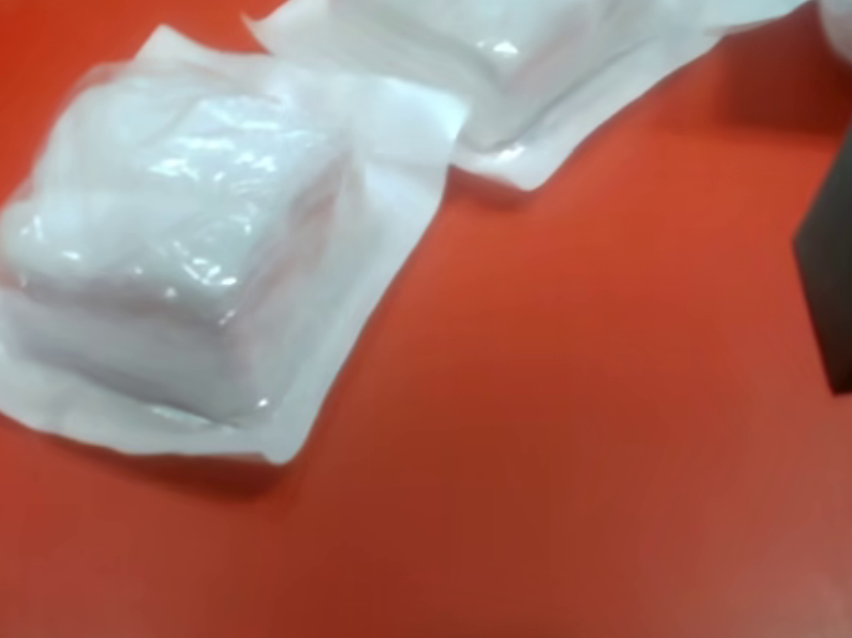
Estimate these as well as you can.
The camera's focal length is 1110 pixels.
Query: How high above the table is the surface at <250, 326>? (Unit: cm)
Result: about 1.6cm
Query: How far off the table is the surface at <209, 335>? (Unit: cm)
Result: about 1.8cm
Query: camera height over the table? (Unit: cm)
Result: about 15.1cm
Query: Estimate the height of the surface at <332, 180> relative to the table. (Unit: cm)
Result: about 2.1cm
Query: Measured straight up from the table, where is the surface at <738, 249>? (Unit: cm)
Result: about 0.0cm
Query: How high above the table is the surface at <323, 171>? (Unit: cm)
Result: about 2.4cm
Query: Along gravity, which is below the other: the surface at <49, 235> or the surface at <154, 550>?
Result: the surface at <154, 550>
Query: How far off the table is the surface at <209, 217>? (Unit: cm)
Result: about 2.7cm
